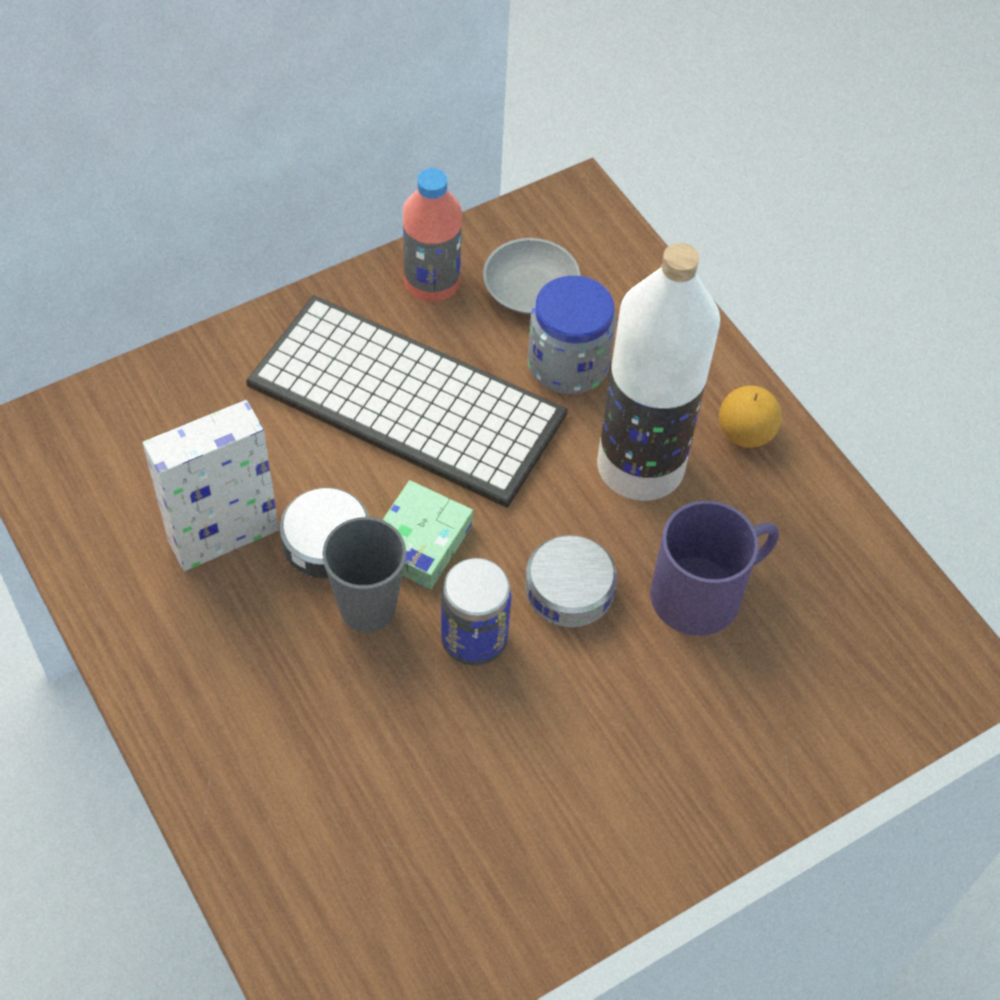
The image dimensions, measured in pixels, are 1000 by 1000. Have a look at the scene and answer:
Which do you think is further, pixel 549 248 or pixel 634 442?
pixel 549 248

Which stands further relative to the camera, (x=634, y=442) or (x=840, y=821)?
(x=634, y=442)

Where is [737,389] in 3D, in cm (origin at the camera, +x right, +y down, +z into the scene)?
(23.7, -11.0, 161.7)

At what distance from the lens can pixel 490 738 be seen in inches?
57.28

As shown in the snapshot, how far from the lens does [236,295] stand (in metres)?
2.03

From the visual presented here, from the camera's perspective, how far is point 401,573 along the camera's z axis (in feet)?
4.73

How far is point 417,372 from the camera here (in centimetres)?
165.3

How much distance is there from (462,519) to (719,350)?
35.6 cm

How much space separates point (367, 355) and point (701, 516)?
1.301 ft

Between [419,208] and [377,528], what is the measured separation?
36.0 cm

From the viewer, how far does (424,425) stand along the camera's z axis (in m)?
1.62

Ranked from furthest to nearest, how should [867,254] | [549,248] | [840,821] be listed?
[867,254], [549,248], [840,821]

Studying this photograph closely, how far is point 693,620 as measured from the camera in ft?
4.91

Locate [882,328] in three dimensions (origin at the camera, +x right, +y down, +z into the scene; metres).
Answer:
(0.691, -0.310, 2.931)

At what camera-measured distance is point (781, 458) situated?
1.63m

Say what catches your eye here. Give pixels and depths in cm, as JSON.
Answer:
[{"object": "jar", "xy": [475, 611], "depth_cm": 141.2}, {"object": "can", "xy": [314, 526], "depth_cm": 152.8}]

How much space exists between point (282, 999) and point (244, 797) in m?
0.18

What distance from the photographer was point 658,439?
1.51 m
